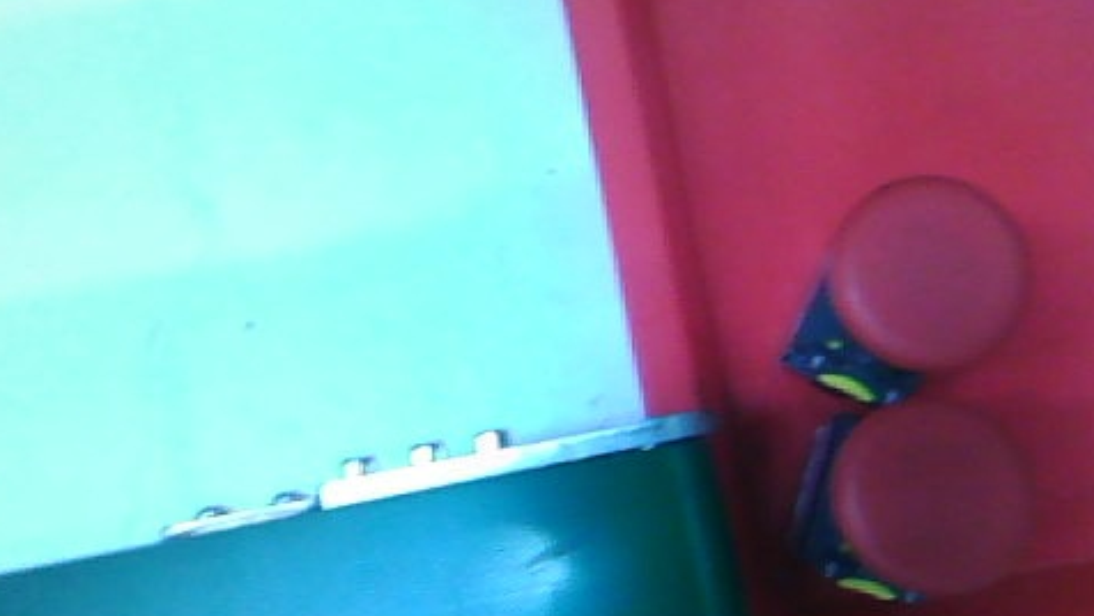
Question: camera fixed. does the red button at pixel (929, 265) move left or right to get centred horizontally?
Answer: Left.

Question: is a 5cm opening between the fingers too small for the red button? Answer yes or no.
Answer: No.

